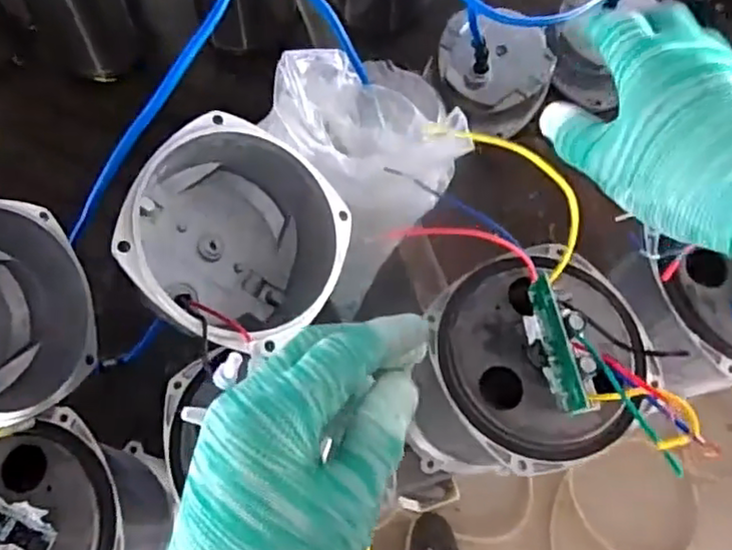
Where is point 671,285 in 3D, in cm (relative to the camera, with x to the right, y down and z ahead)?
(19.8, 0.6, 44.0)

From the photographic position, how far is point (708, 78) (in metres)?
0.296

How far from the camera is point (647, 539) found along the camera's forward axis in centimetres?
139.5

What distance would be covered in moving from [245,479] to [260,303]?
218 mm

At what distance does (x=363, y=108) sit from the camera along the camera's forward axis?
591 millimetres

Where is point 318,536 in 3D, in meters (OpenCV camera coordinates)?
(-0.019, 0.095, 0.237)

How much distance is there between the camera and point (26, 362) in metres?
0.427

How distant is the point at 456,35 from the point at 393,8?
0.117m

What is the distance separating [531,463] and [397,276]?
309 mm

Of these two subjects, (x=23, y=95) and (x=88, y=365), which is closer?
(x=88, y=365)

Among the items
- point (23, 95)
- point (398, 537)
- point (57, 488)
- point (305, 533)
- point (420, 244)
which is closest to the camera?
point (305, 533)

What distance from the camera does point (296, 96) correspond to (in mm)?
534

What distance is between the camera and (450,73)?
68.3cm

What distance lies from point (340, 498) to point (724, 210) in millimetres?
199

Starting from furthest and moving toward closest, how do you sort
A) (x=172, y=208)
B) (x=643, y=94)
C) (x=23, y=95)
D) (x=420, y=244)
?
(x=23, y=95) > (x=420, y=244) > (x=172, y=208) > (x=643, y=94)

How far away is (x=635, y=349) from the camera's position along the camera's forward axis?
425mm

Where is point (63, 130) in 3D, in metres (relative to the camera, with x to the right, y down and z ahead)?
(-0.410, -0.195, 0.817)

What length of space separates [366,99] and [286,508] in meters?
0.431

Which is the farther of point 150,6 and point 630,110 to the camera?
point 150,6

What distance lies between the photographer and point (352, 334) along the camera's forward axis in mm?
268

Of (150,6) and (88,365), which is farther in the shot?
(150,6)

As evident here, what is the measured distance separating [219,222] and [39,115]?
0.525 metres

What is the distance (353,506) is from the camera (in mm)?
245
